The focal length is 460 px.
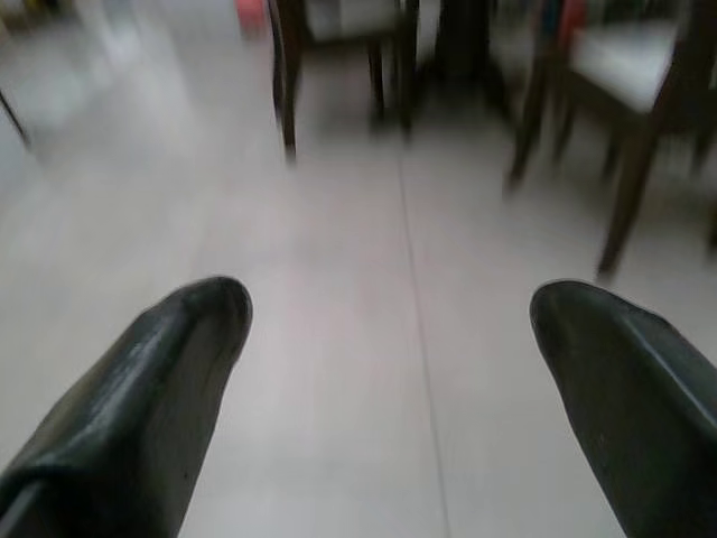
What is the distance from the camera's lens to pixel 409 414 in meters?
0.833

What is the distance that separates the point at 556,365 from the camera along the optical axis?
9.7 centimetres

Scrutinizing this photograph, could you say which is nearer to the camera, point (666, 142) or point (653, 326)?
point (653, 326)

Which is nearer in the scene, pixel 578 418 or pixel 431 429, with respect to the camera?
pixel 578 418

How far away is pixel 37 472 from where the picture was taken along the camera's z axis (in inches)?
2.70

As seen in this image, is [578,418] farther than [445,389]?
No

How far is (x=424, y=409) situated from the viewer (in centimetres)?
83.8

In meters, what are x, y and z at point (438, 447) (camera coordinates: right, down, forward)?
(0.140, 0.321, 0.792)

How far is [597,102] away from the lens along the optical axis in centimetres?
91.6

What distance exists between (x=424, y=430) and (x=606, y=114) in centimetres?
71.3

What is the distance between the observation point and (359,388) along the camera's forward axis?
0.870 m

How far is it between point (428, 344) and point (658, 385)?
0.882 m

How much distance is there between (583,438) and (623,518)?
1.4cm

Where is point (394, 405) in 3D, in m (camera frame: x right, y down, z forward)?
(0.068, 0.263, 0.845)

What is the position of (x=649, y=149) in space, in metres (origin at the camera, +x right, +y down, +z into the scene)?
(0.548, -0.215, 0.852)

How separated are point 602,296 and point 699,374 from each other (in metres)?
0.022

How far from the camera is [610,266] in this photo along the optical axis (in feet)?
3.246

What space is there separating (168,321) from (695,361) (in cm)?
8.0

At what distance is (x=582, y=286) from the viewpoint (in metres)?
0.091

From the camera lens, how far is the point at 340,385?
87.4cm

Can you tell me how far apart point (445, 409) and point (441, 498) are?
15.3cm
